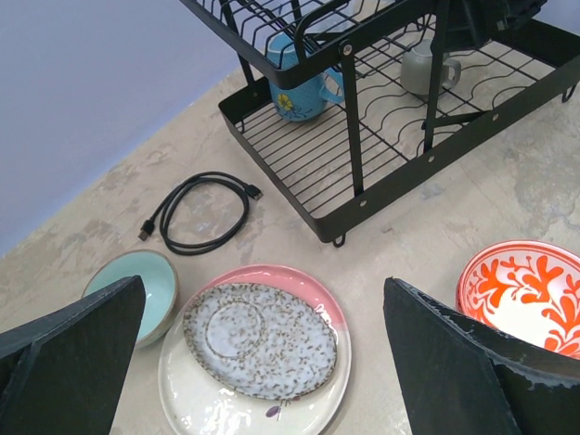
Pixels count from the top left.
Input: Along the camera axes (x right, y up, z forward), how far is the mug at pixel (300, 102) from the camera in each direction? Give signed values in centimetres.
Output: (2.7, 16.6, 56.8)
